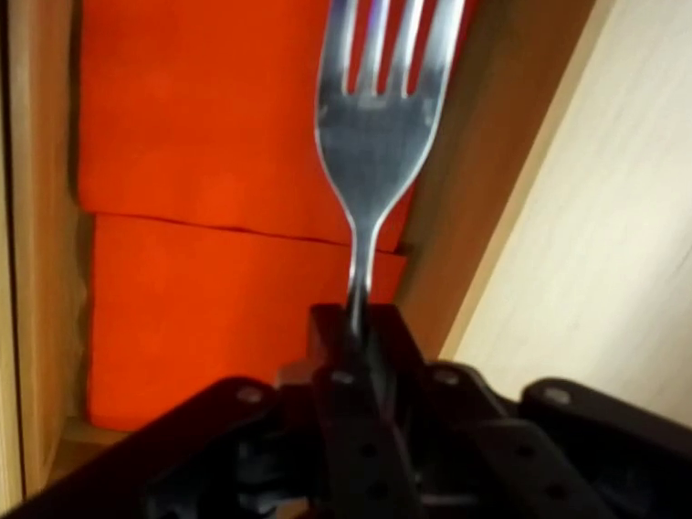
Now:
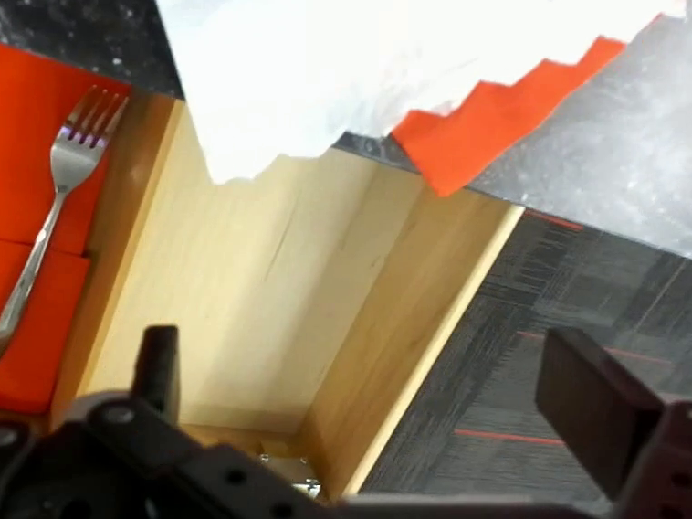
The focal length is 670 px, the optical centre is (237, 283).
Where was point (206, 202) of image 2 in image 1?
[593, 156]
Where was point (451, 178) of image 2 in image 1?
out of view
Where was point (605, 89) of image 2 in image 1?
out of view
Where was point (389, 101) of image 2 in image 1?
out of view
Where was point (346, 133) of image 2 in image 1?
out of view
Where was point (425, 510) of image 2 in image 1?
on the gripper
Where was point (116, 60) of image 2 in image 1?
out of view
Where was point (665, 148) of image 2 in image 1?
out of view
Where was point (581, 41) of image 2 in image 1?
out of view
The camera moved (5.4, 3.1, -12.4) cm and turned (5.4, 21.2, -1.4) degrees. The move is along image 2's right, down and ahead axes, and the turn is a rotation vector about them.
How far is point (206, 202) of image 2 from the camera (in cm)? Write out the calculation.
Same point in image 1: (593, 156)
Lens distortion: small
With the camera's turn undone = (593, 156) rotated by (-5.4, -21.2, 1.4) degrees = (316, 236)
Parallax in x = 316 - 206 = 110 px
Pixels from centre = 316 - 237 = 79 px
Depth = (focal length * move right - pixels from centre * move ahead) / parallax = (670 * 5.4 - 79 * (-12.4)) / 110 = (3618 - (-979.6)) / 110 = 4597.6 / 110 = 41.8 cm
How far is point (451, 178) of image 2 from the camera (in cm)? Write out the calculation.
Same point in image 1: out of view, so can't triangulate
Depth: about 27.3 cm
